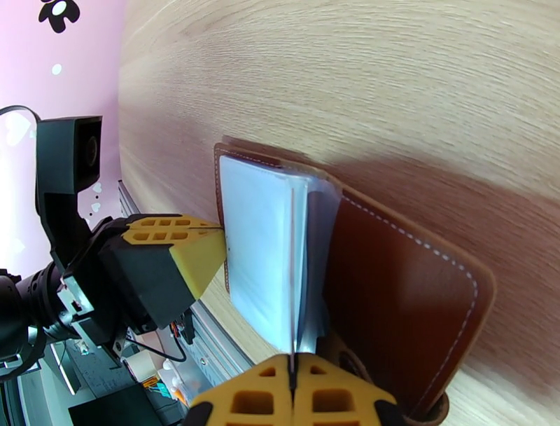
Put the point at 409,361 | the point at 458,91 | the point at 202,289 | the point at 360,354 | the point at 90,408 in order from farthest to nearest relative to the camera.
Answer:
the point at 90,408 > the point at 202,289 > the point at 360,354 > the point at 409,361 > the point at 458,91

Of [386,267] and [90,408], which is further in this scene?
[90,408]

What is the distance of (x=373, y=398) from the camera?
6.2 centimetres

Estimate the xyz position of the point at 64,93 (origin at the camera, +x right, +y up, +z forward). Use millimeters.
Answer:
(-454, 252, 400)

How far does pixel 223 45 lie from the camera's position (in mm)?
144

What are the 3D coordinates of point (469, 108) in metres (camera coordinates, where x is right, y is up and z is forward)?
(0.048, 0.030, 0.065)

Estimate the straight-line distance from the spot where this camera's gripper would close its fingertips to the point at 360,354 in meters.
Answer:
0.03

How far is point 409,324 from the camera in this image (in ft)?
0.28

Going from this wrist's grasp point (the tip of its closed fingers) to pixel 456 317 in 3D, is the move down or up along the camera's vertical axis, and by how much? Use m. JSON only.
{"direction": "up", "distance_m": 0.020}

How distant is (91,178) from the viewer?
0.477ft

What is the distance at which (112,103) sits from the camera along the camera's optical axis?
1.591 feet

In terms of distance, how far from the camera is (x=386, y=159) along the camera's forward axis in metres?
0.09

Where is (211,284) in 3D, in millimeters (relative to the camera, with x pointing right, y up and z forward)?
(-66, -53, 234)

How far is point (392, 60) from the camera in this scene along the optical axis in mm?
78

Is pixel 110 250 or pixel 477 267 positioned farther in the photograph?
pixel 110 250

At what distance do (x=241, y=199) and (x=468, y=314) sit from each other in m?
0.12

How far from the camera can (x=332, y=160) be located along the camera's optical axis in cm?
10.8

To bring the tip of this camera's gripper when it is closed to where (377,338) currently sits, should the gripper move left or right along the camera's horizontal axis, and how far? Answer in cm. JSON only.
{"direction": "right", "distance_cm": 2.9}

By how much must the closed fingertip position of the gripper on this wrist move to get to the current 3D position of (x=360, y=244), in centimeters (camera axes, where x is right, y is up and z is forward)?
(2.1, 4.0, 1.1)

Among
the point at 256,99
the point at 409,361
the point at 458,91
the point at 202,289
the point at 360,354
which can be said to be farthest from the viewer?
the point at 202,289

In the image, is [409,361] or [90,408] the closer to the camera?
[409,361]

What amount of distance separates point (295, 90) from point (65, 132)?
0.12 meters

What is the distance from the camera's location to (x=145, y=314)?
163mm

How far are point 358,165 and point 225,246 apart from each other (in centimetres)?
10.3

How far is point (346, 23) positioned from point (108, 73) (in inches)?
22.89

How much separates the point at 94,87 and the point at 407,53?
610 mm

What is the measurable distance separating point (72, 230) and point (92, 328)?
0.07 m
